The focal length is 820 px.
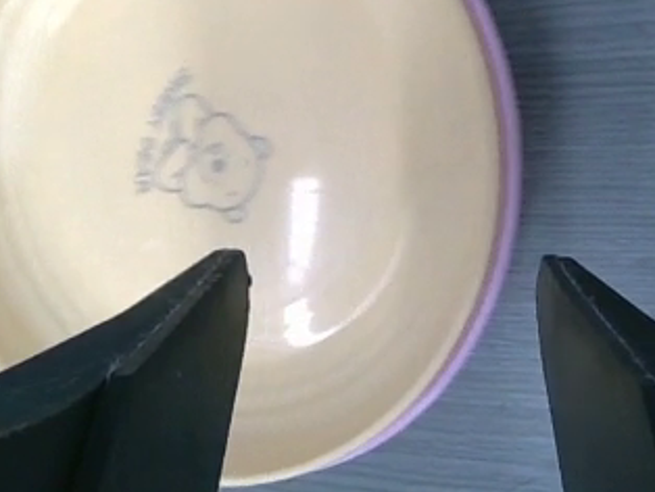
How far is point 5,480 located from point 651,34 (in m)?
0.227

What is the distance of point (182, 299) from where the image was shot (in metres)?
0.118

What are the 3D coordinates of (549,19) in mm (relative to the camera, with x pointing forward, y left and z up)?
(247, -70, 71)

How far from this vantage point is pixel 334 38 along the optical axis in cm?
26.4

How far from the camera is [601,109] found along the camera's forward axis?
247 millimetres

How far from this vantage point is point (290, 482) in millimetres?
317

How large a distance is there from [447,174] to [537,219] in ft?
0.139

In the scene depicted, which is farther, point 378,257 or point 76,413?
point 378,257

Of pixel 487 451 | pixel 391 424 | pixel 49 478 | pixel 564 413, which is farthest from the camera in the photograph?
pixel 487 451

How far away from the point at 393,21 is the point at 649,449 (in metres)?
0.194

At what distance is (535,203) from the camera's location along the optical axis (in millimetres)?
260

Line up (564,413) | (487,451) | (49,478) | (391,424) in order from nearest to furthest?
(49,478) < (564,413) < (391,424) < (487,451)

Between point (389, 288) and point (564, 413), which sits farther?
point (389, 288)

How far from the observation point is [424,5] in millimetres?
236

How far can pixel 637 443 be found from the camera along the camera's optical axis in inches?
3.34

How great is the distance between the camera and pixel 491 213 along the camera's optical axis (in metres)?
0.216

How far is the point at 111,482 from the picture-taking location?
0.280 ft

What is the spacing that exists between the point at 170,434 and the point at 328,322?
0.175 metres

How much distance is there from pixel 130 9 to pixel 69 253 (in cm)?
9.1

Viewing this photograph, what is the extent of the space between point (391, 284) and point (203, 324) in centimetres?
14.5

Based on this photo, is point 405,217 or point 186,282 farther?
point 405,217

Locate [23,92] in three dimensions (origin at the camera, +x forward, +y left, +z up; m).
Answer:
(0.292, 0.106, 0.054)

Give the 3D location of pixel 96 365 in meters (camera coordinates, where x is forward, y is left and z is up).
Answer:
(0.094, 0.025, -0.013)
